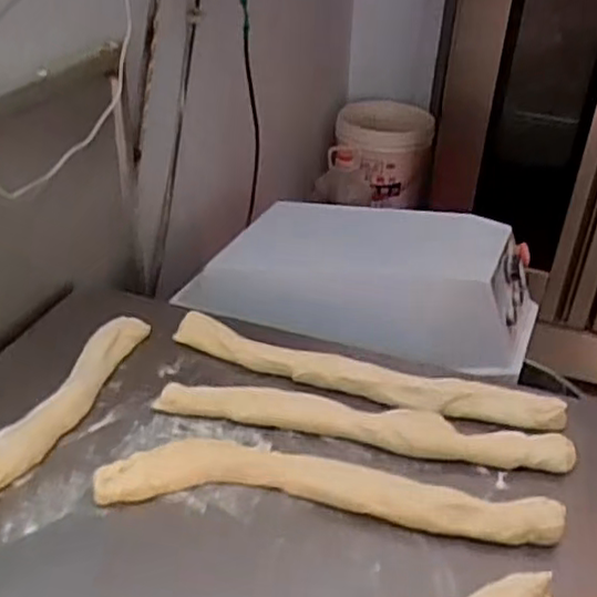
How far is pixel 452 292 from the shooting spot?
112.6 cm

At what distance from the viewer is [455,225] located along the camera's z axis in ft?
4.128

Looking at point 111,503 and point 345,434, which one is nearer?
point 111,503

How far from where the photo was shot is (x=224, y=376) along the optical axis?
966 millimetres

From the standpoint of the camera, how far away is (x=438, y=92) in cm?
213.1

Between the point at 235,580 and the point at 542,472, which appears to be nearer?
the point at 235,580

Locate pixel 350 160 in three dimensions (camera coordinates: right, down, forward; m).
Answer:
(0.145, -0.386, 2.034)

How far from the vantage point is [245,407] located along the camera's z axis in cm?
86.4

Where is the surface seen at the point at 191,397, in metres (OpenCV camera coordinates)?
(-0.130, 0.119, 0.878)

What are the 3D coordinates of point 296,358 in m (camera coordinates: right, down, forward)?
(-0.003, 0.077, 0.941)

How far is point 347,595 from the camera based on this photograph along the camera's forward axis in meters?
0.685

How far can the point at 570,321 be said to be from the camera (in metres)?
2.013

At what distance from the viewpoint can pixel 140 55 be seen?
1194 millimetres

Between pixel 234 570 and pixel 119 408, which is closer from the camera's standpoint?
pixel 234 570

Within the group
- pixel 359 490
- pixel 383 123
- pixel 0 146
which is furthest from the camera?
pixel 383 123

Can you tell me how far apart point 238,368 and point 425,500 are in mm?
325

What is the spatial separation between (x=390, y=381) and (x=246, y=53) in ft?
3.383

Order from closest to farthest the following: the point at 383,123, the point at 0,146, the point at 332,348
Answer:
the point at 332,348 < the point at 0,146 < the point at 383,123

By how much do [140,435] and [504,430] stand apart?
0.434 meters

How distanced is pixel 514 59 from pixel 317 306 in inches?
35.54

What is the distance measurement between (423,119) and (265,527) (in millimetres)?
1759

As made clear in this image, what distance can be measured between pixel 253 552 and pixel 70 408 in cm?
29.5

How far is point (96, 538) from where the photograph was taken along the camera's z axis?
2.339 ft
